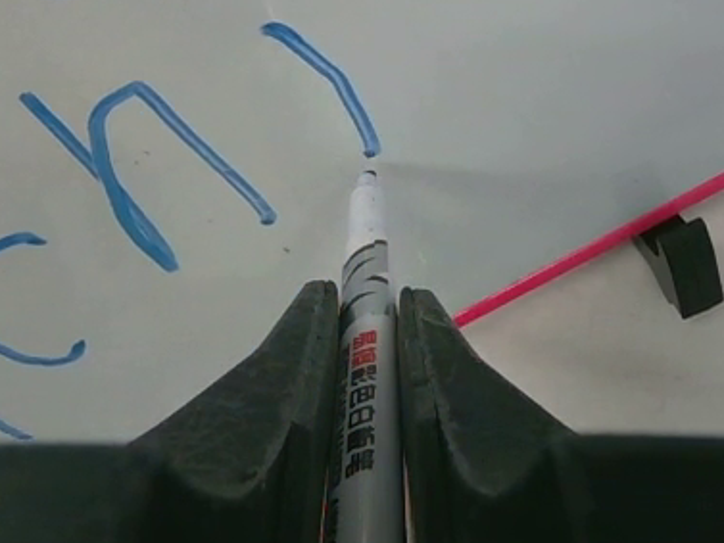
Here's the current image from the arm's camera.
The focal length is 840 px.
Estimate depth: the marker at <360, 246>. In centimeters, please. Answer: about 16 cm
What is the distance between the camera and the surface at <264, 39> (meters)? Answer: about 0.17 m
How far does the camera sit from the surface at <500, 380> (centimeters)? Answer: about 10 cm
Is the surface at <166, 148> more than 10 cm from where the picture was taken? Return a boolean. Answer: true
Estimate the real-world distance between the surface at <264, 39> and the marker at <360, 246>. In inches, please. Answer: about 2 in
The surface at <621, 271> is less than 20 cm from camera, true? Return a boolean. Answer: false
